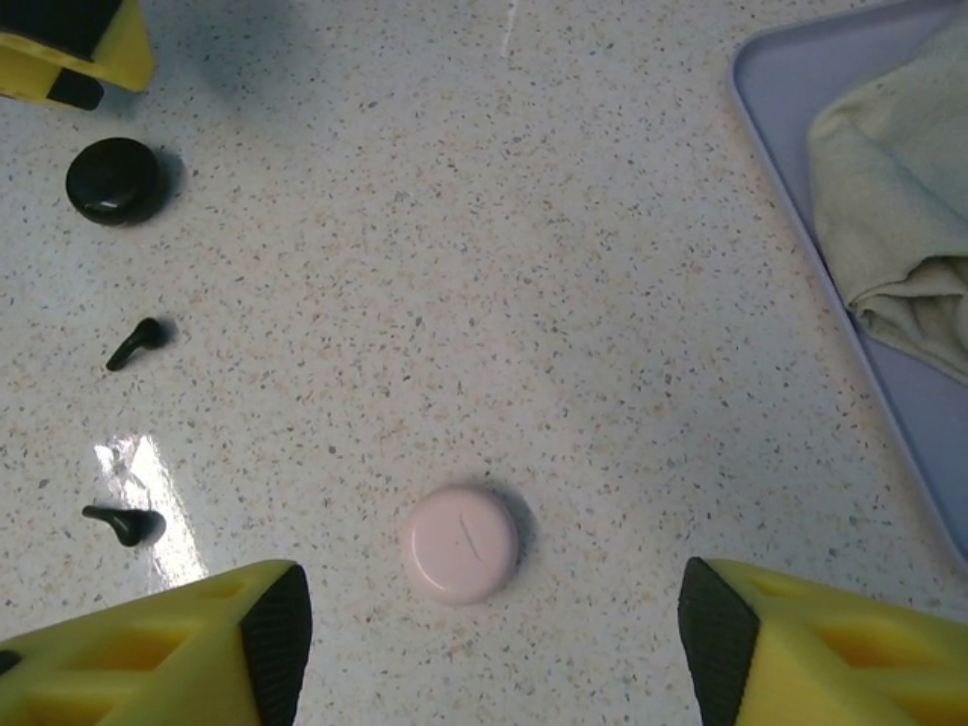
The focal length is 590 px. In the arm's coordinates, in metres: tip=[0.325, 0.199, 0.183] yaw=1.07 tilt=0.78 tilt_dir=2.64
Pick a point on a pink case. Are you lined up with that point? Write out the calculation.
Pink case: pixel (462, 542)
Going straight down, the gripper lands at: (496, 574)
Gap right in the picture ≈ -0.015 m
Gap up in the picture ≈ 0.012 m
Picture right, in the arm's axes = (cos(yaw), sin(yaw)) = (cos(1.07), sin(1.07)) = (0.480, 0.877)
Picture up, in the arm's axes = (-sin(yaw), cos(yaw)) = (-0.877, 0.480)
Move = gap right × picture right + gap up × picture up = -0.015 × (0.480, 0.877) + 0.012 × (-0.877, 0.480) = (-0.018, -0.007) m
New position = tip + move = (0.325, 0.199) + (-0.018, -0.007) = (0.307, 0.192) m
Length of the move = √((-0.018)² + (-0.007)²) = 0.019 m
Lined up (within 0.02 m)? 0.019 < 0.02, so yes
